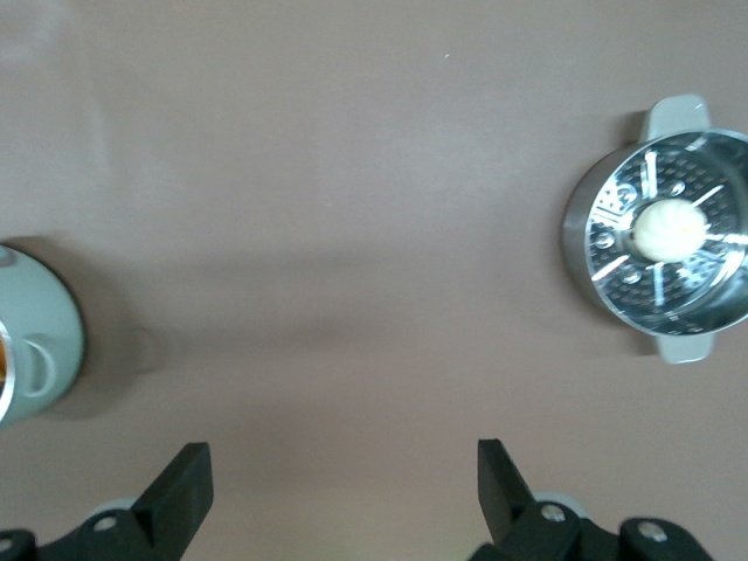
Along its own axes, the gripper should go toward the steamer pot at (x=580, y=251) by 25.1 centimeters to the right and 5.3 centimeters up.
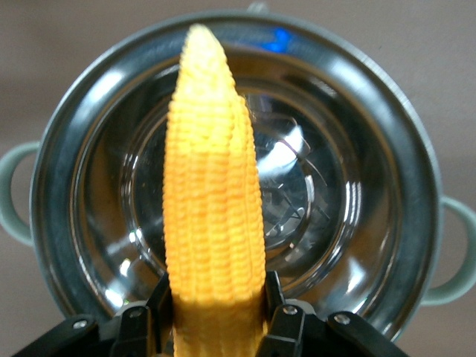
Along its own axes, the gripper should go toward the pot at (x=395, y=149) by 10.7 centimeters to the right and 7.7 centimeters up.
